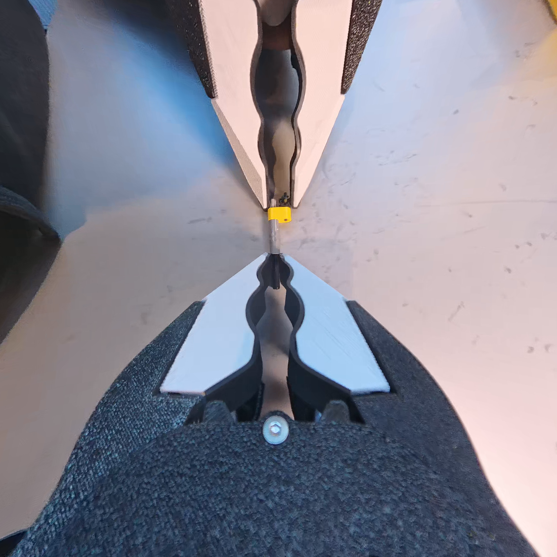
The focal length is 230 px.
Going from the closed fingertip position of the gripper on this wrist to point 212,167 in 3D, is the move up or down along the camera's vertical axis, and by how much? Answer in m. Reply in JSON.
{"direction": "up", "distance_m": 0.064}

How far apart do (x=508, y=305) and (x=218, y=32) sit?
9.13 inches

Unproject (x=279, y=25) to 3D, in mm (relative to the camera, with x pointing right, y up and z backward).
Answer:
(0, 146, -135)

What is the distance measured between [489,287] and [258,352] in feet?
0.581

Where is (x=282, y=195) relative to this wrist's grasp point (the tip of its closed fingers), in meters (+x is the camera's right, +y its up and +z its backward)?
(0.003, 0.044, -0.012)

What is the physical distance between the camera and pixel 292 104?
0.581 feet

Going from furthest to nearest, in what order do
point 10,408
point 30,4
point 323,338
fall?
point 30,4 > point 10,408 > point 323,338

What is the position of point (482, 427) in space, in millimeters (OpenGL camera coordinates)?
(128, -93, -147)

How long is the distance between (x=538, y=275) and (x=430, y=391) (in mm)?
179

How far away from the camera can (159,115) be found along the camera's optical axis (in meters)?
0.169

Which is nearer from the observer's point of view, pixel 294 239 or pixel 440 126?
pixel 294 239

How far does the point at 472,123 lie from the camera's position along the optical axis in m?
0.183

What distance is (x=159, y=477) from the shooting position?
0.146 ft

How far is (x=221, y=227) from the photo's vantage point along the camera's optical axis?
15.9cm

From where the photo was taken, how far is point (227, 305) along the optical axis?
9.3 cm

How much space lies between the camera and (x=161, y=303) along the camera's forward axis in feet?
0.486

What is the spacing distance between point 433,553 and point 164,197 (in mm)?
187

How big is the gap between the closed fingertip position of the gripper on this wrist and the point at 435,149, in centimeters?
14.7

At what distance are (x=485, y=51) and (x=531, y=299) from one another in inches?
8.14

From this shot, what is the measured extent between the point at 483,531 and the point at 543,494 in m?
0.187

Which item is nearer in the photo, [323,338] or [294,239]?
[323,338]

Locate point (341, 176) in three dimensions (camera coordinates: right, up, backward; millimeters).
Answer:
(46, 74, -170)

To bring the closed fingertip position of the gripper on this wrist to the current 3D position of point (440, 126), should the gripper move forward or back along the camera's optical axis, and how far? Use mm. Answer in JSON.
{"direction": "forward", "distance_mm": 28}

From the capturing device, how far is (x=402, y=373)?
6.8cm

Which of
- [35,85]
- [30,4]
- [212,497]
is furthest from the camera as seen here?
[30,4]

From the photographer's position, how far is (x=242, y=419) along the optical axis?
140 mm

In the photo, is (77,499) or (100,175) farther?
(100,175)
